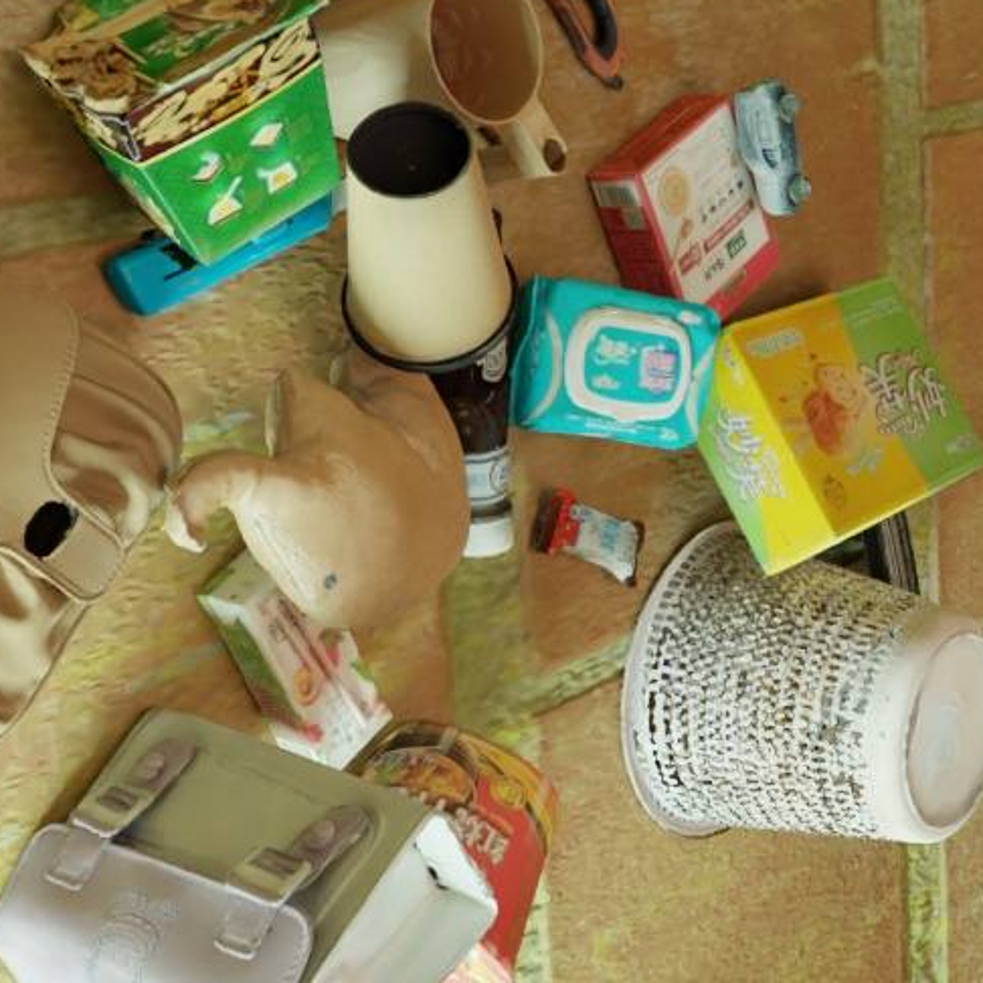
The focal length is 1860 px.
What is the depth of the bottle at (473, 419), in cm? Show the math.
Edge pixels: (479, 349), (484, 560)
Real span across the line of sight ≈ 12.0 cm
Span in the image = √((484 - 479)² + (560 - 349)²) = 211 px
Depth = focal length × real span / span in the image = 1860 × 12.0 / 211 = 105.8 cm
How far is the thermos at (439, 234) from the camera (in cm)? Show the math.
Edge pixels: (423, 102), (422, 368)
Real span across the line of sight ≈ 13.3 cm
Span in the image = √((423 - 422)² + (368 - 102)²) = 266 px
Depth = focal length × real span / span in the image = 1860 × 13.3 / 266 = 93.0 cm
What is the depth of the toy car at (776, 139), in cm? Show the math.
Edge pixels: (763, 80), (779, 216)
Real span across the line of sight ≈ 8.9 cm
Span in the image = √((779 - 763)² + (216 - 80)²) = 137 px
Depth = focal length × real span / span in the image = 1860 × 8.9 / 137 = 120.8 cm
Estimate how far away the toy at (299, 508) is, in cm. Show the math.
Edge pixels: (167, 502), (468, 502)
Real span across the line of sight ≈ 15.1 cm
Span in the image = 468 - 167 = 301 px
Depth = focal length × real span / span in the image = 1860 × 15.1 / 301 = 93.3 cm
